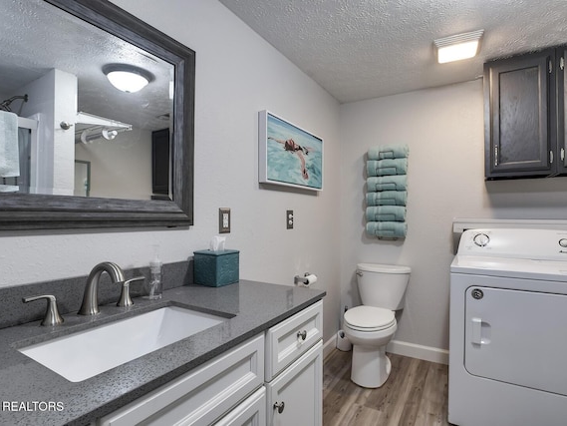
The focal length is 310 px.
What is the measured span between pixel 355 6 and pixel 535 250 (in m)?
1.80

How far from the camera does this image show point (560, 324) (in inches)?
58.7

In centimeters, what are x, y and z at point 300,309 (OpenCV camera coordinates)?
(6, 35, 113)

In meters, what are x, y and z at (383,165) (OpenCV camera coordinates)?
(0.85, -0.41, 2.60)

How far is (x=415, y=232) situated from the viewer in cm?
259

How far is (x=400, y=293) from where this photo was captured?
8.10 ft

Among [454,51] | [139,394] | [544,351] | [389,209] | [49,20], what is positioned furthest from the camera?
[389,209]

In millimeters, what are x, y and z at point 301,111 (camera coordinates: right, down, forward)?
(134, -744, 2264)

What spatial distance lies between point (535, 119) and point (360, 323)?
5.64 feet

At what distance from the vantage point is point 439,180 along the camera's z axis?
2.50 metres

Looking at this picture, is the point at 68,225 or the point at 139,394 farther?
the point at 68,225

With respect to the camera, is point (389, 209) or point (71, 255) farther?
point (389, 209)

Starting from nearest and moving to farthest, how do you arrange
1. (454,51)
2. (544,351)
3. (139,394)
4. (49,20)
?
1. (139,394)
2. (49,20)
3. (544,351)
4. (454,51)

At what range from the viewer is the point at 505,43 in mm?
1850

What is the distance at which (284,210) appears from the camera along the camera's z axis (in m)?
2.07

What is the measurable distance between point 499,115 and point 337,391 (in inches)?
84.4

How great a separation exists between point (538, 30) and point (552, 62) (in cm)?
29

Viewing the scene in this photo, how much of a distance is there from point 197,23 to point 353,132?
177 centimetres

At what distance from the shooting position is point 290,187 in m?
2.11

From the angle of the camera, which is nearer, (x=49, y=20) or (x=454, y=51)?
(x=49, y=20)

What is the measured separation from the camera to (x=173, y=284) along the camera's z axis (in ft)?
4.30

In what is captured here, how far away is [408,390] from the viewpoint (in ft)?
6.90

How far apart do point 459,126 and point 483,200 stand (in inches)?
23.9
